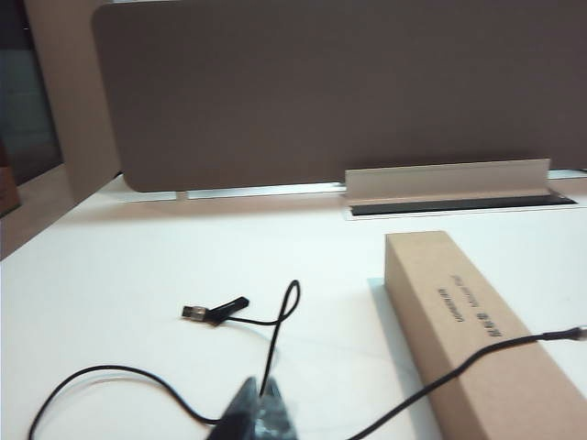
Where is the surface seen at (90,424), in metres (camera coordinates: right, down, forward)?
(-0.161, 0.155, 0.318)

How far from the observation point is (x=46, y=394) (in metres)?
0.350

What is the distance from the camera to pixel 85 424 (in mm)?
319

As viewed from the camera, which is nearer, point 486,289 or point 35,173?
point 486,289

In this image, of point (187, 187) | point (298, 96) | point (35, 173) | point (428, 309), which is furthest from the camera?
point (35, 173)

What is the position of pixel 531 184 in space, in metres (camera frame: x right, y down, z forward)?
(0.432, -0.069, 0.787)

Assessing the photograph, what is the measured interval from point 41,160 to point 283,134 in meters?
3.671

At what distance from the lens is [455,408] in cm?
26.6

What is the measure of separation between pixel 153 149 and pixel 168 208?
0.113 m

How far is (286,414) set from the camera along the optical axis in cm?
31.9

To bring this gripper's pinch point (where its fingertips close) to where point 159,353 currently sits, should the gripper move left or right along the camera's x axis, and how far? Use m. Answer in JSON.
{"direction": "left", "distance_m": 0.125}

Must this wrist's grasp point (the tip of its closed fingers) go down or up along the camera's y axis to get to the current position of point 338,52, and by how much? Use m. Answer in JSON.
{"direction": "up", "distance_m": 0.325}

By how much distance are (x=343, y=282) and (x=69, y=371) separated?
11.56 inches

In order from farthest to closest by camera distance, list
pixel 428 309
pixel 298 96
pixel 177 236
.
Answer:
pixel 298 96 > pixel 177 236 > pixel 428 309

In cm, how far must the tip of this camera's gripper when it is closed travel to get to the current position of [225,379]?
28.6

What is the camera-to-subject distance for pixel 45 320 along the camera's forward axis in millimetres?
453

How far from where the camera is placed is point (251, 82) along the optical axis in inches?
28.75

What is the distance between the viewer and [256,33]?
2.285 feet

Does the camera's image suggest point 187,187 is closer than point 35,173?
Yes

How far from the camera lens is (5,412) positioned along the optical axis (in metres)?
0.331

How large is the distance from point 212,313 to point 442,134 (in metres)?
0.555

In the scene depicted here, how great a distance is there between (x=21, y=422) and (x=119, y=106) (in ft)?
1.867

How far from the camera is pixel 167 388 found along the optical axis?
1.141ft

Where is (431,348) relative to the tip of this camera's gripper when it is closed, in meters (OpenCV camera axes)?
(0.106, 0.057, 0.215)

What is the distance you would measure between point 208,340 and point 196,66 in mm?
500

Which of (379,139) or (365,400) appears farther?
(379,139)

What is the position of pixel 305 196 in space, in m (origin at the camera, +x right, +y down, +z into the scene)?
(0.009, -0.049, 0.823)
